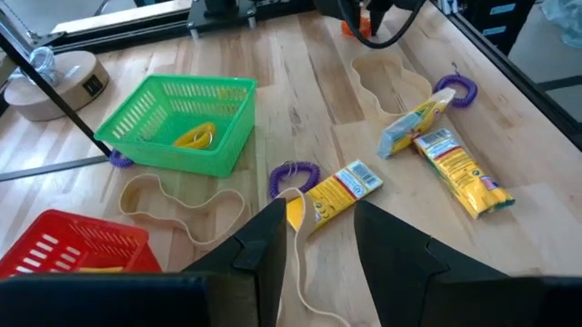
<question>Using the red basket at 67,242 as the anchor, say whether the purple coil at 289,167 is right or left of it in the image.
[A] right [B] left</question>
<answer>A</answer>
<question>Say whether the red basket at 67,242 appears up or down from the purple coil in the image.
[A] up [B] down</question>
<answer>B</answer>
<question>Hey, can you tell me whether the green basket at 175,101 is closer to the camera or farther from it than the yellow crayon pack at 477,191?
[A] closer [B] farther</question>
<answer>B</answer>
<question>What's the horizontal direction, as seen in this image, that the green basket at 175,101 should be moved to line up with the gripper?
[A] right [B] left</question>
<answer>A</answer>
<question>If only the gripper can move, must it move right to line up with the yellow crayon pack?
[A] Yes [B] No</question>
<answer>A</answer>
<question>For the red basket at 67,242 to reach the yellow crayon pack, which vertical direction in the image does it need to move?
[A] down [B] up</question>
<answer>B</answer>
